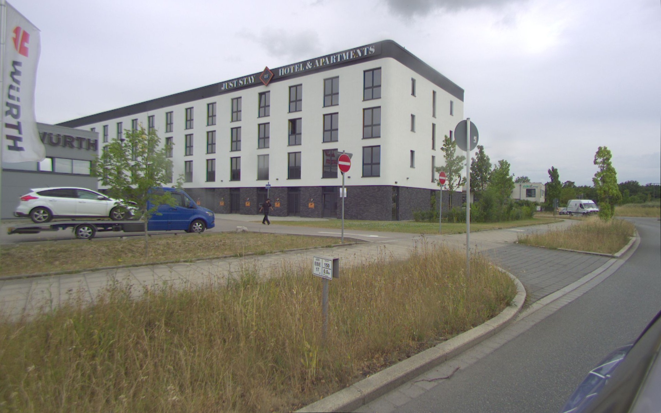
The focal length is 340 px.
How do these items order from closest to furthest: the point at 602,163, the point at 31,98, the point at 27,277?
the point at 27,277
the point at 31,98
the point at 602,163

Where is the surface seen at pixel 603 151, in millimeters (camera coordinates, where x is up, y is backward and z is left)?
(3674, -25817, -20953)

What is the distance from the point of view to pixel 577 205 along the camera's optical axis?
175ft

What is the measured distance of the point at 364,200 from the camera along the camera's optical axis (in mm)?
29147

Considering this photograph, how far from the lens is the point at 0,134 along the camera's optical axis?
8.49 metres

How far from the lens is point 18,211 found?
13268 millimetres

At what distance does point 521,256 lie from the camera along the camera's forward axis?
936cm

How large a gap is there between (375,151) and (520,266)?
22.0m

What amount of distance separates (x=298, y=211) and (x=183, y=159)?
18.5m

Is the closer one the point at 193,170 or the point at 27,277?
the point at 27,277

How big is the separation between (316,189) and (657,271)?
25.7 m

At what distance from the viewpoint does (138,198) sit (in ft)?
37.2

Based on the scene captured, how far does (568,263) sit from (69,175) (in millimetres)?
30595

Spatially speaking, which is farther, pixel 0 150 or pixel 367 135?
pixel 367 135

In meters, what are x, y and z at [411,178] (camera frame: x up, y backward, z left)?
(2.08, -30.77, -7.66)

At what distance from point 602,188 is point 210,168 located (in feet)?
123

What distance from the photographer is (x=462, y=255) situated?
782 centimetres

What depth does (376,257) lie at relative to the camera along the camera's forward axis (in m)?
8.41

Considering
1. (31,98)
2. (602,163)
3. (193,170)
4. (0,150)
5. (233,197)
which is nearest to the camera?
(0,150)

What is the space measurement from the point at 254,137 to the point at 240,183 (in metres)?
5.04

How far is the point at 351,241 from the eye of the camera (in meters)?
11.8

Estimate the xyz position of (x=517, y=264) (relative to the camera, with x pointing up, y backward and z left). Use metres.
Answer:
(-1.41, -8.02, -4.49)

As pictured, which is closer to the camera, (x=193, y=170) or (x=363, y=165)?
(x=363, y=165)
